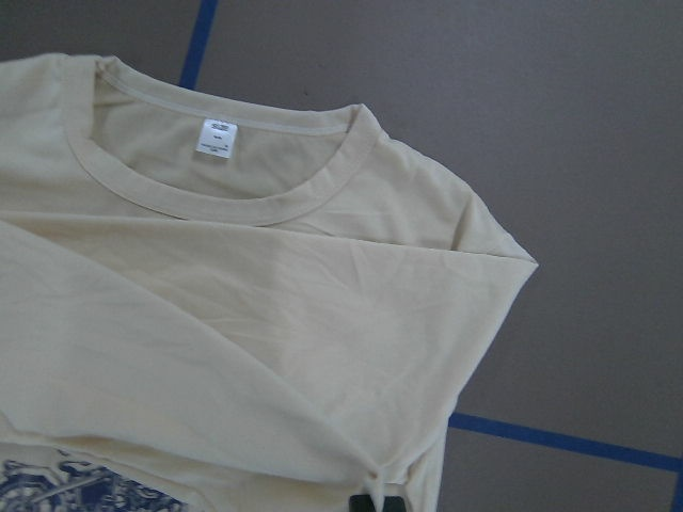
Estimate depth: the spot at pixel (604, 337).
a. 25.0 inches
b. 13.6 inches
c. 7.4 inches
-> b.
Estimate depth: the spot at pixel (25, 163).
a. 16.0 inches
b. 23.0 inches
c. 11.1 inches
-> c.
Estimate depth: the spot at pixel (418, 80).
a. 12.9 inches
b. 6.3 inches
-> a.
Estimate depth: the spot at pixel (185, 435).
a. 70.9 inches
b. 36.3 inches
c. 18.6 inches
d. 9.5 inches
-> d.
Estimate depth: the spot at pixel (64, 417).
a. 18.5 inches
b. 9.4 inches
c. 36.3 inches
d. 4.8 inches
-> b.
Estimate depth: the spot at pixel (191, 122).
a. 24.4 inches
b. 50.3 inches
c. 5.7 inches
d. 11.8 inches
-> d.
